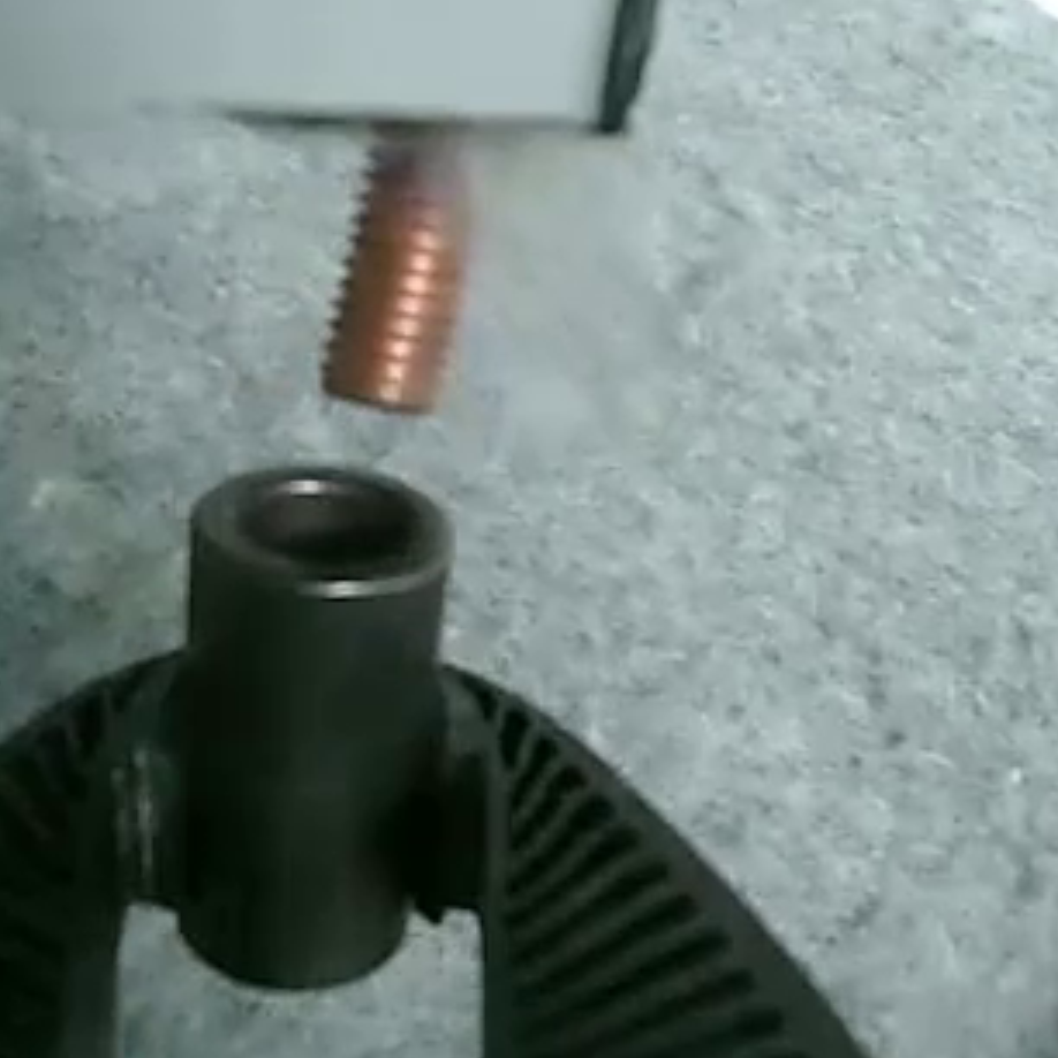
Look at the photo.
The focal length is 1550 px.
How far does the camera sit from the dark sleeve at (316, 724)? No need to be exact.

It's about 0.11 m away.

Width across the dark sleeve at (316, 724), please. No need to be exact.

Looks like 0.02 m.

